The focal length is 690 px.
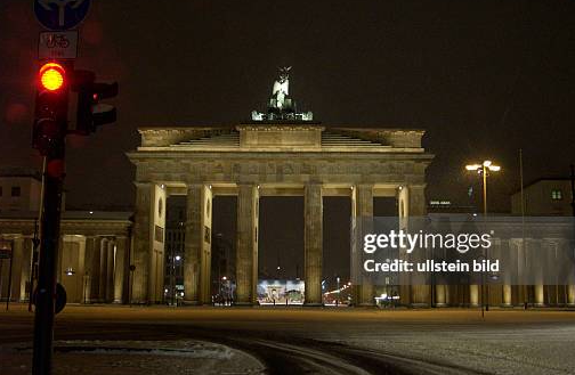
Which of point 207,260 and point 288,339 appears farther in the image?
point 207,260

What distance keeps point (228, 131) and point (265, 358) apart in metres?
55.3

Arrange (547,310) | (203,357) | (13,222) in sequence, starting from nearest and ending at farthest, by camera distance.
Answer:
(203,357), (547,310), (13,222)

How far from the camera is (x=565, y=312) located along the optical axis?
53999mm

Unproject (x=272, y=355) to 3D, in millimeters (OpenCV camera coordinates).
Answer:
(-395, 4301, 17800)

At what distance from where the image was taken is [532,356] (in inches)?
688

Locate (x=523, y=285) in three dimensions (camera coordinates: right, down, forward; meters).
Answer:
(25.99, 10.82, 76.40)

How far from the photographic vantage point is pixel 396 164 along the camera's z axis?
68845 millimetres

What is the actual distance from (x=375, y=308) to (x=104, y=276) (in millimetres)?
31704

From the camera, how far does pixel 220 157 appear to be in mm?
69082

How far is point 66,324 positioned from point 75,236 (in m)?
48.6

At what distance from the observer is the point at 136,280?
226ft

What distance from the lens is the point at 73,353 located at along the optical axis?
16434 millimetres

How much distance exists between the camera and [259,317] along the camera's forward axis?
4096cm

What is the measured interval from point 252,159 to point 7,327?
4310 centimetres

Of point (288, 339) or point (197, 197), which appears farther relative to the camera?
point (197, 197)

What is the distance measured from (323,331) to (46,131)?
19502 millimetres

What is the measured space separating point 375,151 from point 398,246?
980 centimetres

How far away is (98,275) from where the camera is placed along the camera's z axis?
7494 centimetres

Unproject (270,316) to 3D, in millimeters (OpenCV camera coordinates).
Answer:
(-1019, 7936, 42683)

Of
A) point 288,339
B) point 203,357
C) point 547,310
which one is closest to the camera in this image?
point 203,357

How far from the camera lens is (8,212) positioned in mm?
77939

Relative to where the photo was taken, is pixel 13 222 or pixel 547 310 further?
pixel 13 222
